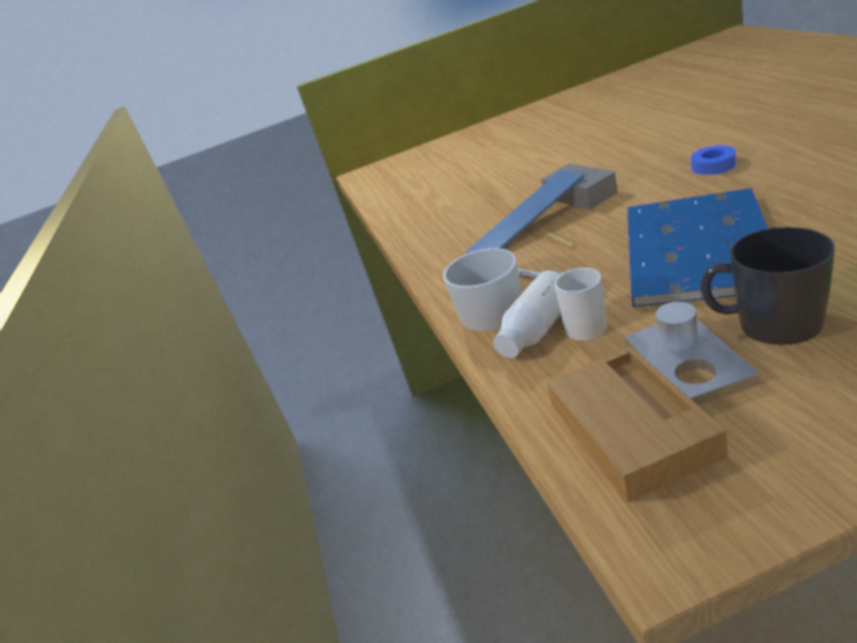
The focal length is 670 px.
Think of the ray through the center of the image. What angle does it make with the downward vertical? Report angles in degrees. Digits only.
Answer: 59
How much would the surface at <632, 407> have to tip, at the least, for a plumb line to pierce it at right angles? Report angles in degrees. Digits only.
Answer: 0
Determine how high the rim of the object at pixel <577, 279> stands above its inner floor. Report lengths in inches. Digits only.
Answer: 2.4
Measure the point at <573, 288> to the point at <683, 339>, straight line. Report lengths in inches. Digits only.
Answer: 5.5
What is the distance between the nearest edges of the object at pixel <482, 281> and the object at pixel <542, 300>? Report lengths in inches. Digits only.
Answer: 0.4
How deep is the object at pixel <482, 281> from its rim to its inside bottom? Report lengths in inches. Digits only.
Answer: 2.3
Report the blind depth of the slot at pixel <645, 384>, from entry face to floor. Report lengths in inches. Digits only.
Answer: 0.4
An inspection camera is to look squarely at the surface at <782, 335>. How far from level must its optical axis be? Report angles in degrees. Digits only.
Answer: 7
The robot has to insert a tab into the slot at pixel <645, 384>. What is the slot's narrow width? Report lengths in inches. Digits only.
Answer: 1.0
